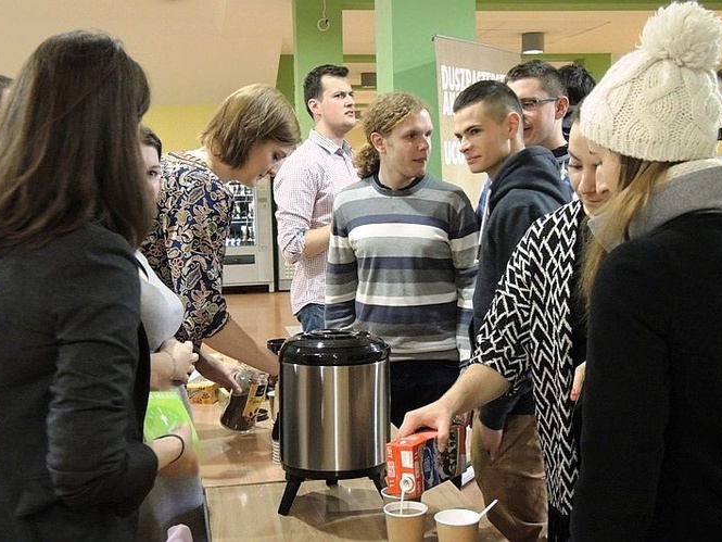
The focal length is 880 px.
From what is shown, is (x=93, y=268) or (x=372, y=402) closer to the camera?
(x=93, y=268)

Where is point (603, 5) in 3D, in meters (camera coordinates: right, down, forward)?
(2.31, -2.53, 8.35)

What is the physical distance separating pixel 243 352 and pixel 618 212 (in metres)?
1.33

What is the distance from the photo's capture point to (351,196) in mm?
2950

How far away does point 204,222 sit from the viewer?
88.6 inches

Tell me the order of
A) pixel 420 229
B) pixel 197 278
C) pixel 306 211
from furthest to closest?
pixel 306 211
pixel 420 229
pixel 197 278

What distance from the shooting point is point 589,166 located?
1.67 metres

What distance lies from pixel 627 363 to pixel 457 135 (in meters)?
1.84

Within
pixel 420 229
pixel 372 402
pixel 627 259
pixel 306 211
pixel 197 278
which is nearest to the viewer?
pixel 627 259

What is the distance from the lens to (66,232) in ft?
3.94

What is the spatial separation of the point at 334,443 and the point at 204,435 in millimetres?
801

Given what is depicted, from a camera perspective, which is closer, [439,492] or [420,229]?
[439,492]

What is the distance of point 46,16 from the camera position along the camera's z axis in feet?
28.2

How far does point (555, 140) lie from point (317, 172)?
2.98 ft

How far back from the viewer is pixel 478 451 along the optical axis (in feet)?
8.08

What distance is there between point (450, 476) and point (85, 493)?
0.68m

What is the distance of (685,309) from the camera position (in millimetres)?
1130

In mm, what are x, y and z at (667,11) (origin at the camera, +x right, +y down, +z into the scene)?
(430, -365, 1229)

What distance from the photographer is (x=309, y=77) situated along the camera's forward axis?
14.4 feet

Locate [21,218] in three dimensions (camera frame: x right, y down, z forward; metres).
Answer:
(-0.46, -0.07, 1.20)

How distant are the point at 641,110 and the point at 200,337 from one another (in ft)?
4.69

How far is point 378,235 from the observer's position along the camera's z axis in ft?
9.25

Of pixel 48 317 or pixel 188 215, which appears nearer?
pixel 48 317
